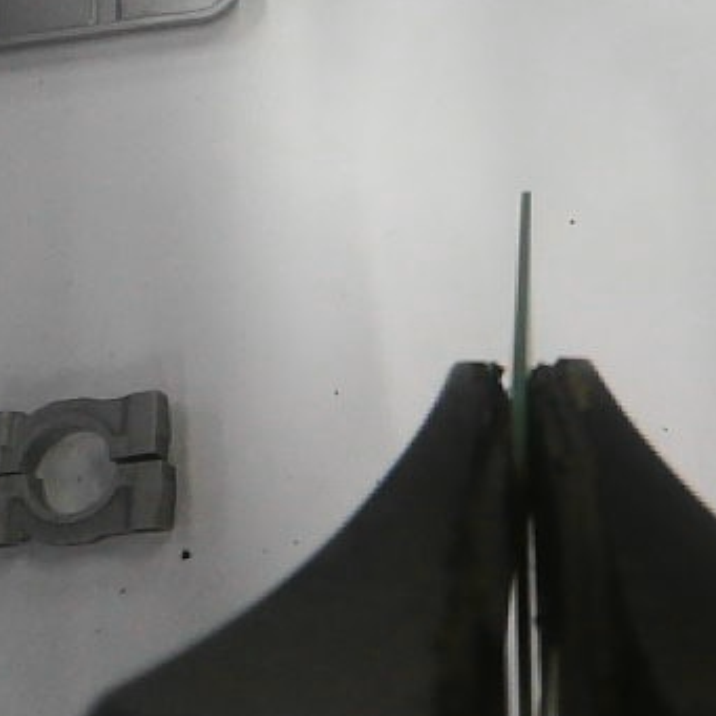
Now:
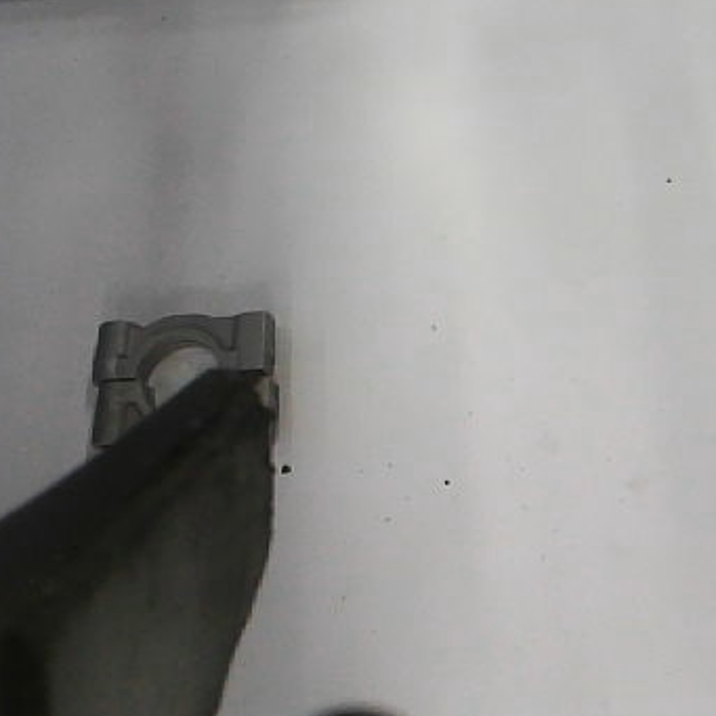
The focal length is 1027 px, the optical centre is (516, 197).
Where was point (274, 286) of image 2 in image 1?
[166, 361]
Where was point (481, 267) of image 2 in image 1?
[383, 326]
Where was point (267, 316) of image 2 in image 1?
[158, 394]
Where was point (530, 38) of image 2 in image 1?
[424, 82]
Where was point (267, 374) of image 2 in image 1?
[160, 457]
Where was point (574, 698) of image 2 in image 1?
out of view
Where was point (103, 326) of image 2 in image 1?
out of view
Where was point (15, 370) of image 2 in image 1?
out of view
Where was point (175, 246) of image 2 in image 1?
[60, 325]
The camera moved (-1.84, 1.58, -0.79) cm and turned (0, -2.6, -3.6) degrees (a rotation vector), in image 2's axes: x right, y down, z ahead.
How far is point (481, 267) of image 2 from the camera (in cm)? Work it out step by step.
In image 1: (383, 326)
Lens distortion: small
Without the rotation = (383, 326) rotated by (0, 2.6, 3.6) degrees = (422, 318)
Disparity in x = 422 - 481 = -59 px
Pixels from centre = 422 - 516 = -94 px
Depth = (focal length * move right - pixels from centre * move ahead) / disparity = (1027 * (-1.84) - (-94) * (-0.79)) / (-59) = (-1889.68 - 74.26) / (-59) = -1963.94 / (-59) = 33.3 cm
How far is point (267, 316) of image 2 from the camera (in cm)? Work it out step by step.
In image 1: (158, 394)
Lens distortion: small
Without the rotation = (158, 394) rotated by (0, 2.6, 3.6) degrees = (198, 370)
Disparity in x = 198 - 267 = -69 px
Pixels from centre = 198 - 516 = -318 px
Depth = (focal length * move right - pixels from centre * move ahead) / disparity = (1027 * (-1.84) - (-318) * (-0.79)) / (-69) = (-1889.68 - 251.22) / (-69) = -2140.9 / (-69) = 31.0 cm
